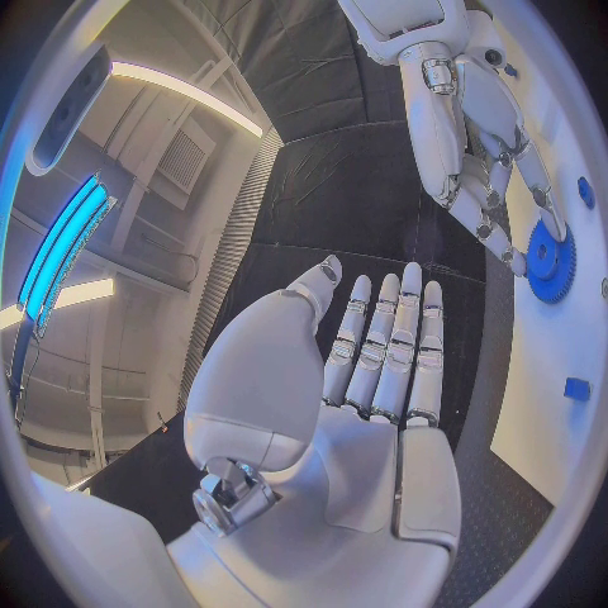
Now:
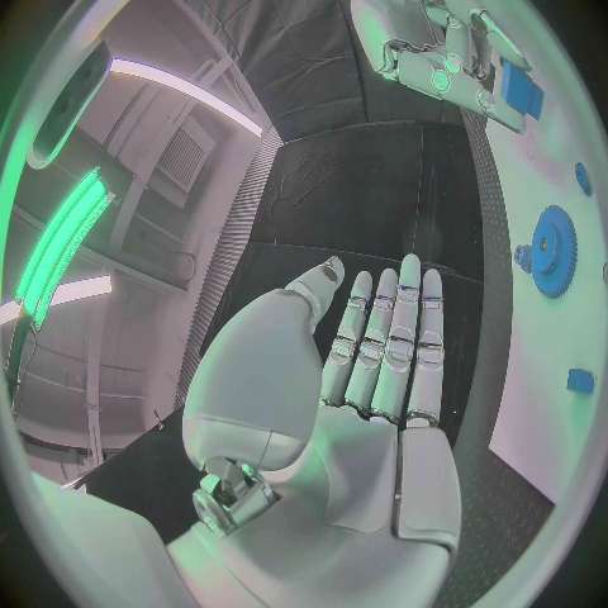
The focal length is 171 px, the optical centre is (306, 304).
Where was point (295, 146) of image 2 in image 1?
[296, 146]
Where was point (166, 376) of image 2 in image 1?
[168, 378]
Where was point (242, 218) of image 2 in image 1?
[243, 219]
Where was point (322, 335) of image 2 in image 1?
[323, 335]
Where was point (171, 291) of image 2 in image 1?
[173, 293]
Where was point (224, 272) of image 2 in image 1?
[226, 274]
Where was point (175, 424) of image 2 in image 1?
[177, 426]
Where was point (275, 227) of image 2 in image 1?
[277, 228]
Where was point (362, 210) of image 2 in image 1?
[364, 211]
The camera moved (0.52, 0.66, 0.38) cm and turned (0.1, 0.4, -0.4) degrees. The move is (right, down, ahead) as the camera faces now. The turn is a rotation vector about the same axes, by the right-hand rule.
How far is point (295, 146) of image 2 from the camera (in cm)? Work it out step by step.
In image 1: (296, 146)
Lens distortion: too large to triangulate
Depth by eye: about 106.9 cm
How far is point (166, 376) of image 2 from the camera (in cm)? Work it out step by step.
In image 1: (168, 378)
Lens distortion: too large to triangulate
Depth by eye: about 145.8 cm
